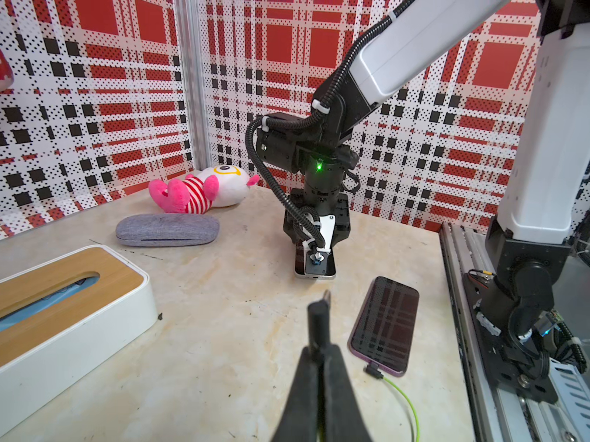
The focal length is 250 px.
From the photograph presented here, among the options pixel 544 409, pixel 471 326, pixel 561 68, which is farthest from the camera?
pixel 471 326

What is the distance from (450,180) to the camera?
570mm

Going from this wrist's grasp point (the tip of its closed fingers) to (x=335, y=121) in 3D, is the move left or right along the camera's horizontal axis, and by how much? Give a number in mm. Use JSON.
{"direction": "right", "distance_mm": 41}

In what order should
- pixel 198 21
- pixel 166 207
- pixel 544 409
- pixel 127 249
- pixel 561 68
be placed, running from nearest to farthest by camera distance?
1. pixel 561 68
2. pixel 544 409
3. pixel 127 249
4. pixel 166 207
5. pixel 198 21

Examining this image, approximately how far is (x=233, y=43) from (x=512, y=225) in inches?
27.94

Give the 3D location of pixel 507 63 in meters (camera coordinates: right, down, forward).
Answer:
(0.421, -0.292, 0.447)

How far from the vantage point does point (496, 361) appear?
0.282 meters

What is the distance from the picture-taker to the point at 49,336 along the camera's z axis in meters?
0.243

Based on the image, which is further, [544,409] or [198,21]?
[198,21]

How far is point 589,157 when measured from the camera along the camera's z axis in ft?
0.695

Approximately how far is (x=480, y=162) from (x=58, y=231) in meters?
0.851

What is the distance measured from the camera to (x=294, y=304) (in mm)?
363

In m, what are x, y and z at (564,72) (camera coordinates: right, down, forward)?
(0.245, -0.127, 0.200)

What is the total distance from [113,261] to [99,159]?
372 millimetres

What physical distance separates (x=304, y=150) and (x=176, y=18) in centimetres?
56.5

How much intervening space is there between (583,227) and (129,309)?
85.8 cm

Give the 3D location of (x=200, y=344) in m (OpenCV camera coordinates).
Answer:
(-0.110, 0.137, 0.306)

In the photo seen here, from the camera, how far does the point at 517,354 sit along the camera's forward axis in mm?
283

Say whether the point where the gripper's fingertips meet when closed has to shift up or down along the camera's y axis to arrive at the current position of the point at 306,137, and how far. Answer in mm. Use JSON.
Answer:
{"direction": "up", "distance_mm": 154}

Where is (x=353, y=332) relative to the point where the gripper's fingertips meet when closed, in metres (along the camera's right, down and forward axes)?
(0.069, 0.090, 0.231)

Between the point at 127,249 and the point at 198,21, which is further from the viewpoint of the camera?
the point at 198,21

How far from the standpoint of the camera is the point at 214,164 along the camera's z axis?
2.741ft

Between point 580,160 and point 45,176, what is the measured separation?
813 mm

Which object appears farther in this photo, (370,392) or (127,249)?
(127,249)

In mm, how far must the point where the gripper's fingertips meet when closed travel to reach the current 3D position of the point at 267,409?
203

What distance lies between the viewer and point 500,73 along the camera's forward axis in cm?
45.7

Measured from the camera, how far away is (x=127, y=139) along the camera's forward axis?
627mm
